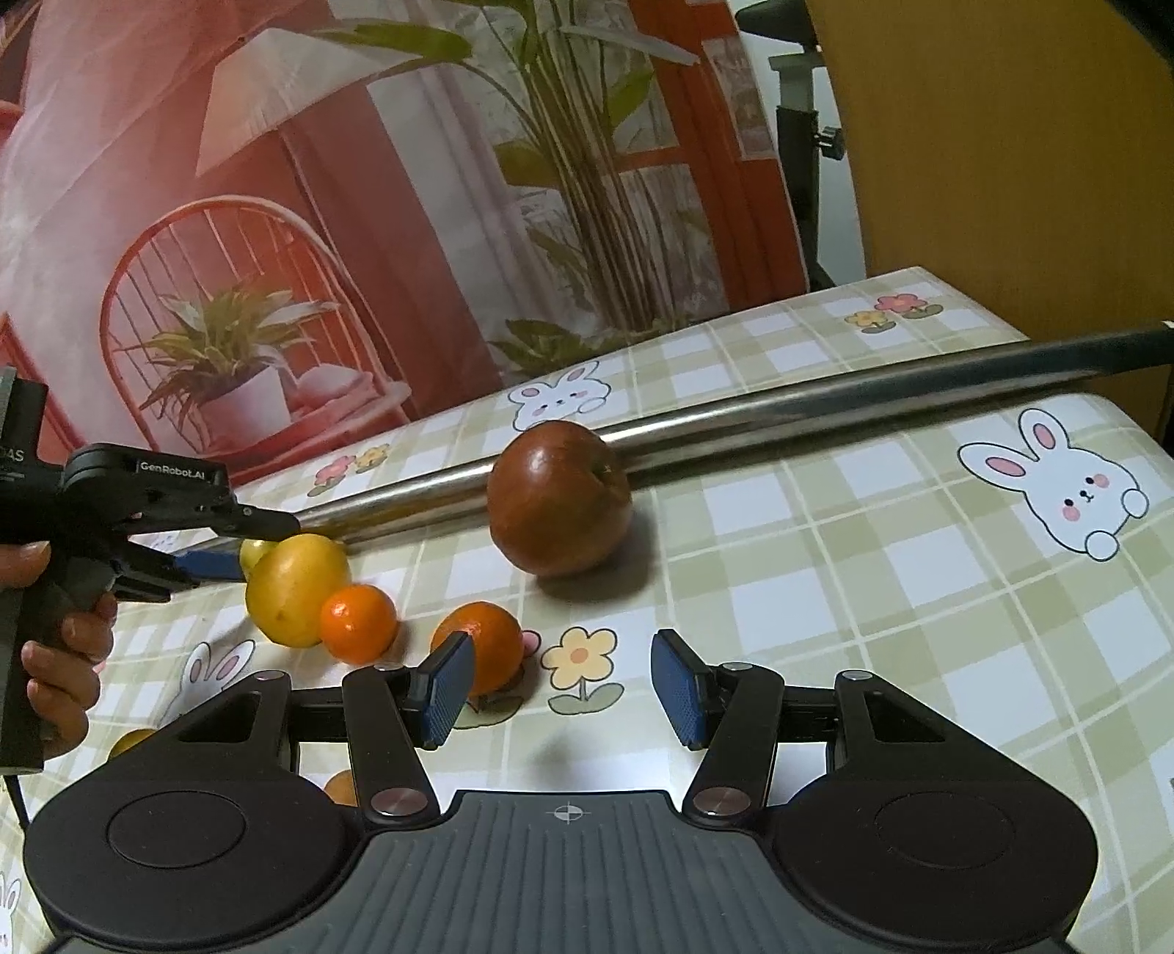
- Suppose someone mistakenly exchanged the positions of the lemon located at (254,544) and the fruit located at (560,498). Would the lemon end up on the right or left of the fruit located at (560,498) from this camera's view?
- Right.
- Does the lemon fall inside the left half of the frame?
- Yes.
